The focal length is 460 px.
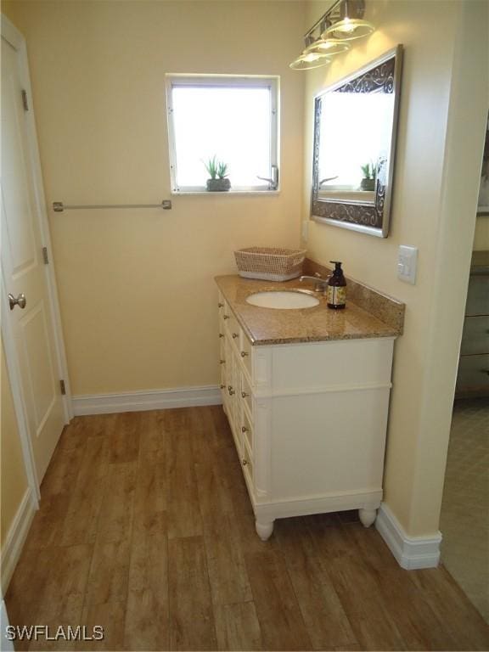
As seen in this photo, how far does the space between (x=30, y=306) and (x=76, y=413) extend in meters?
0.90

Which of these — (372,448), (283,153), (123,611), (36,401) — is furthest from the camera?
(283,153)

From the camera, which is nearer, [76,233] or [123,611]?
[123,611]

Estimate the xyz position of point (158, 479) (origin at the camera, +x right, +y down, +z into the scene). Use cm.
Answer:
(-42, 74, 221)

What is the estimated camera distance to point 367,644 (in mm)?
1382

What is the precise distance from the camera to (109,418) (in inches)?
111

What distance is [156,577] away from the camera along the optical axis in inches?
64.7

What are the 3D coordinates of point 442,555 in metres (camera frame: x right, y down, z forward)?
(0.75, 0.87, 1.72)

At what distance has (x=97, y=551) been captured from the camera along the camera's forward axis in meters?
1.76

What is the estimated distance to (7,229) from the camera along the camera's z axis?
1924 millimetres

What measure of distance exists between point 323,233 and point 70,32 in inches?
64.4

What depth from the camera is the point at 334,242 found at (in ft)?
7.33

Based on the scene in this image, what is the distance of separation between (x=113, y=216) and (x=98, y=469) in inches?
53.8

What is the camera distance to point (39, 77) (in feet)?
7.64

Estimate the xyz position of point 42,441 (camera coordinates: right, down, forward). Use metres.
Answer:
(-1.00, 0.57, 2.25)

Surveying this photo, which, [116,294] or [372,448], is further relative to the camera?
[116,294]

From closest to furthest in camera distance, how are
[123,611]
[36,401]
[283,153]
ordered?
[123,611], [36,401], [283,153]

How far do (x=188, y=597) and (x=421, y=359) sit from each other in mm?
1132

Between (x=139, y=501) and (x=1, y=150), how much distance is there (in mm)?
1626

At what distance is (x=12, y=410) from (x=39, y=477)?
492 mm

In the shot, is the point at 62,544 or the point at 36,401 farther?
the point at 36,401

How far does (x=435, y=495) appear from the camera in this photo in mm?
1624

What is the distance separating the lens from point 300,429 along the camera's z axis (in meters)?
1.71
